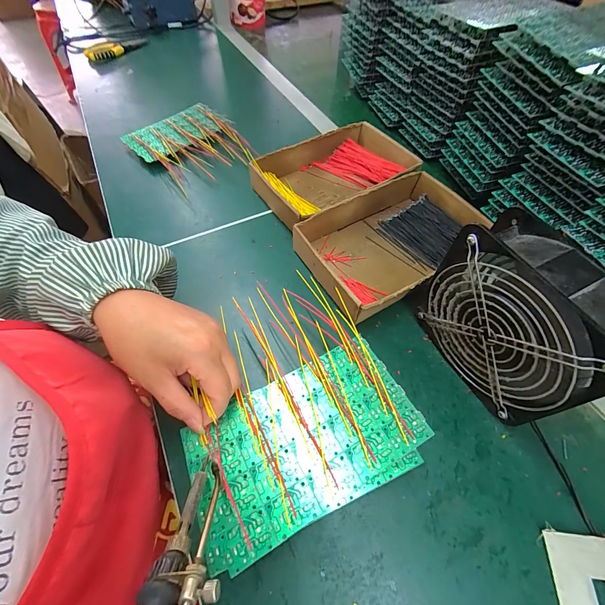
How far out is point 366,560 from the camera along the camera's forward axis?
24.9cm

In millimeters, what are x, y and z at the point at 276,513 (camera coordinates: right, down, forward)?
(-19, 151, 219)

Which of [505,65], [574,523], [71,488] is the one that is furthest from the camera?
[505,65]

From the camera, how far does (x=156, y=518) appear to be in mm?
240

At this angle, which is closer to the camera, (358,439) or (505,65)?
(358,439)

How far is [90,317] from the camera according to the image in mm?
222

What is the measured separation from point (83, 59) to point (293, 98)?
581 millimetres

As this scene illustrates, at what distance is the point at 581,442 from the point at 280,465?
0.298 meters

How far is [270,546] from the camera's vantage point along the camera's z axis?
0.684 feet

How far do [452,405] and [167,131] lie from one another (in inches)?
25.34

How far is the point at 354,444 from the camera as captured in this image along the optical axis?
244mm

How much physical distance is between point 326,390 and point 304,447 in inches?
1.95

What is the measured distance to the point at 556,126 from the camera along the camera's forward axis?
360 mm

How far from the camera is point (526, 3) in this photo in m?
0.461

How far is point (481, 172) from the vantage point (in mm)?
469

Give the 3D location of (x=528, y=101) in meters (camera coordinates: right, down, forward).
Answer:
(0.289, -0.257, 0.391)

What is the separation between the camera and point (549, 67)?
1.140 ft

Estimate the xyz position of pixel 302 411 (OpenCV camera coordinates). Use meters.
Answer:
(0.000, 0.093, 0.259)

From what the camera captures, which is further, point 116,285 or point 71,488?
point 116,285

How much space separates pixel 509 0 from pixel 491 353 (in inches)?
22.37

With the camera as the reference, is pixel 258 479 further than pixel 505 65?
No

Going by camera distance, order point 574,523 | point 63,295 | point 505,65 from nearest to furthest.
1. point 63,295
2. point 574,523
3. point 505,65

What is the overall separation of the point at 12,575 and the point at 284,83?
853mm
